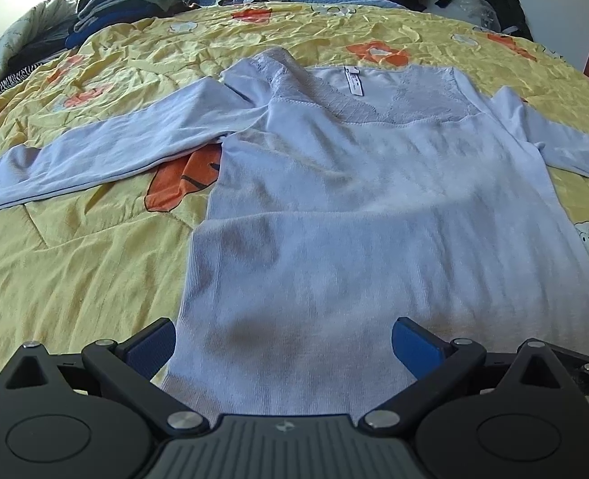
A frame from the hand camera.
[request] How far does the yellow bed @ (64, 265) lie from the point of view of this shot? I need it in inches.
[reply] 7.8 inches
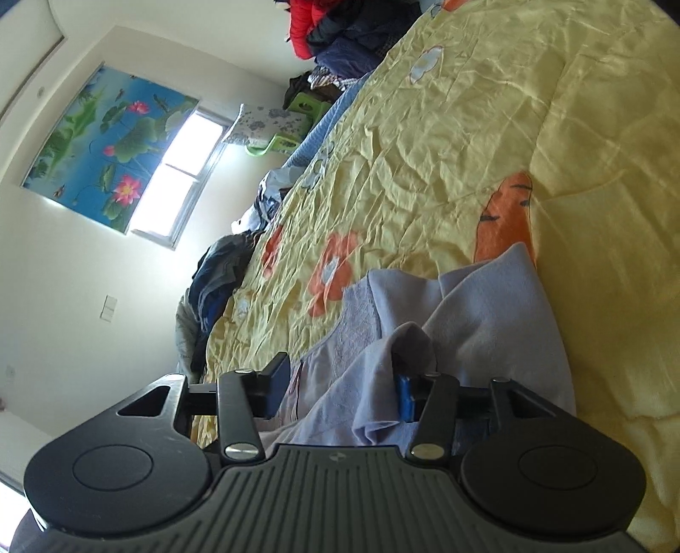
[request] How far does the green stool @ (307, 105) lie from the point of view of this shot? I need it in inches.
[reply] 81.1 inches
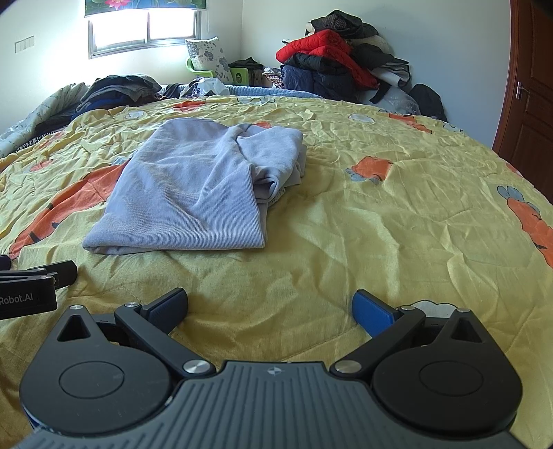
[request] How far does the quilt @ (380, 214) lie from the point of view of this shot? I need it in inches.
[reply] 8.6 inches
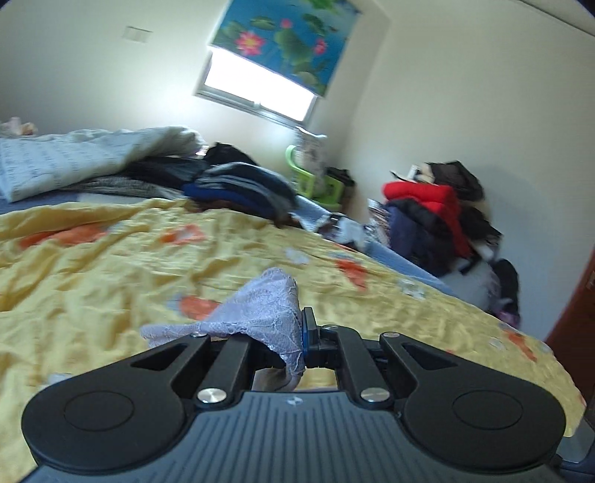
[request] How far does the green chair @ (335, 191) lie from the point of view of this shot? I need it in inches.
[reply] 96.6 inches
